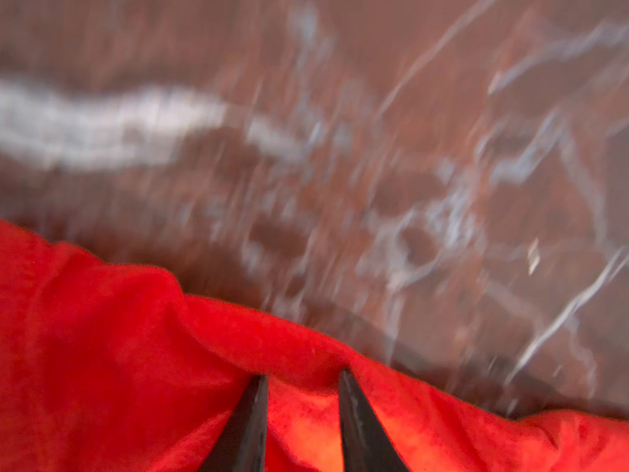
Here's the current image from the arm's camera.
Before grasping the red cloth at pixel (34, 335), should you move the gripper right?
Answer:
No.
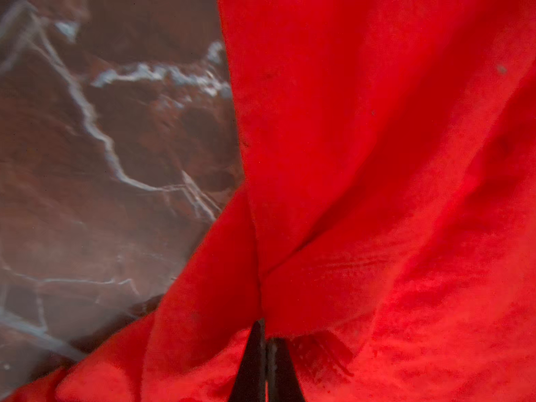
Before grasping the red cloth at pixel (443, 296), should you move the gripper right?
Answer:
Yes.
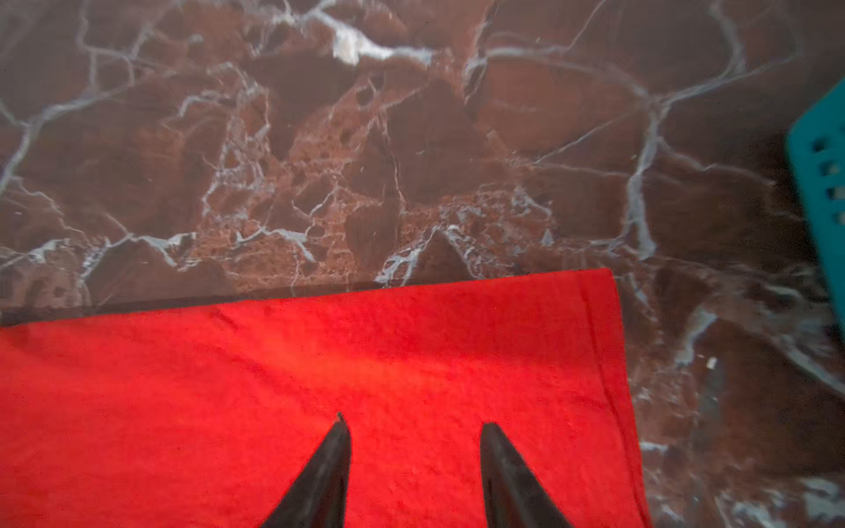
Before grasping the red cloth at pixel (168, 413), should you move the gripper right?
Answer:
No.
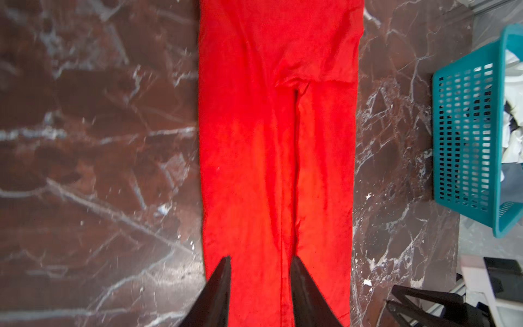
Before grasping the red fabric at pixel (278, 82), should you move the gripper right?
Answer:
Yes.
